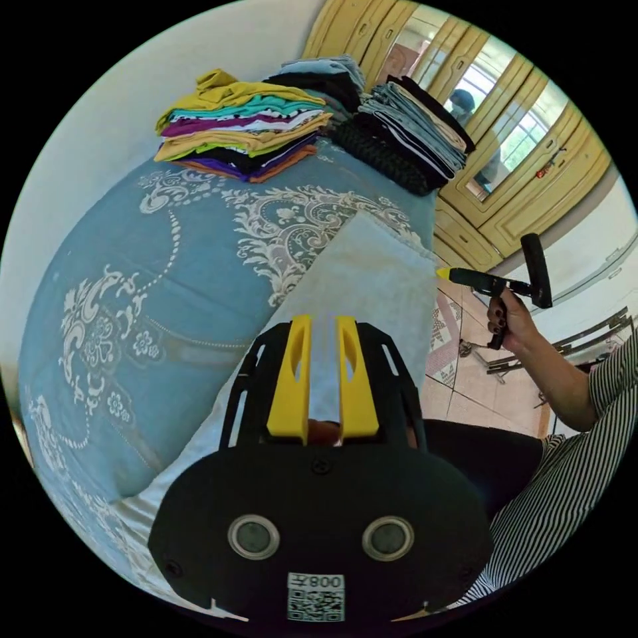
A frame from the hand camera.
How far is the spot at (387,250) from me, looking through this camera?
43.3 cm.
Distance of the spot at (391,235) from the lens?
45.7 cm.
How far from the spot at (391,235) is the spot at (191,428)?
61.9 cm.
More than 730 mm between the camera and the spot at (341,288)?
Nope.
